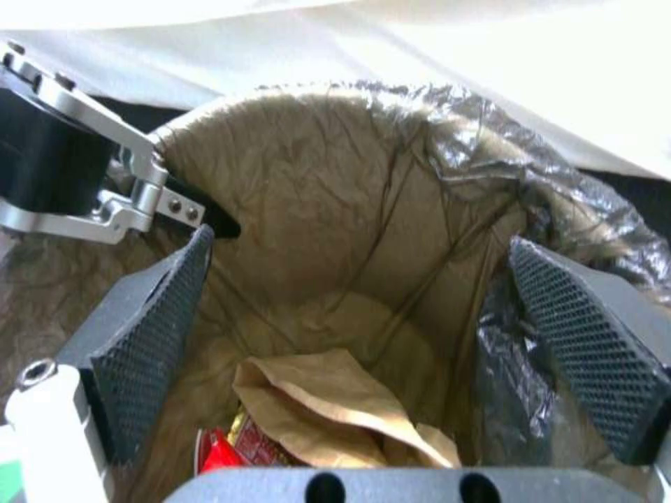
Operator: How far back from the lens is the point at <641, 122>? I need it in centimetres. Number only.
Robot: 29.7
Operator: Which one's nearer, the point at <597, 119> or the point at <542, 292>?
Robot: point at <542, 292>
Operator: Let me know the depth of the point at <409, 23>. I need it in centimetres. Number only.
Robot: 28.1
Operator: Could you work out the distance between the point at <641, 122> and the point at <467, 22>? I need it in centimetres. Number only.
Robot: 17.0
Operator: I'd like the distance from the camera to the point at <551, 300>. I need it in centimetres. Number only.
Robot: 10.0
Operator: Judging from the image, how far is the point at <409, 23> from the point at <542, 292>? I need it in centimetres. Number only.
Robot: 23.3
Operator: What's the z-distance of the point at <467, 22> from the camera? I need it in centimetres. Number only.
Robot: 28.2
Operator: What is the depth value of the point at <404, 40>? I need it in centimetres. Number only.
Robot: 28.6
